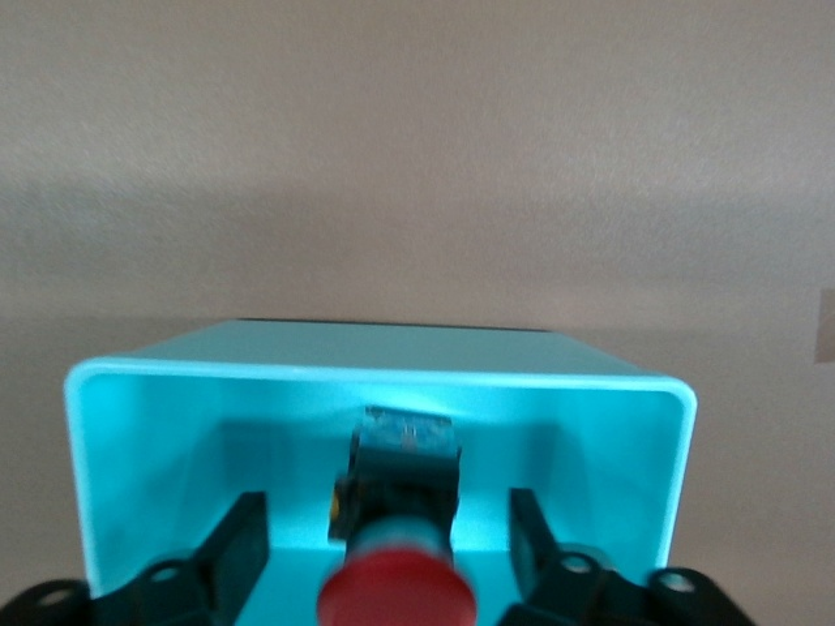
<question>Check: the cyan box seen at (x=129, y=444) lies to the left of the end effector?</question>
<answer>yes</answer>
<question>I need the distance from the fingertips to the red button seen at (x=395, y=596). A rough figure will do.</question>
<answer>0.06 m</answer>
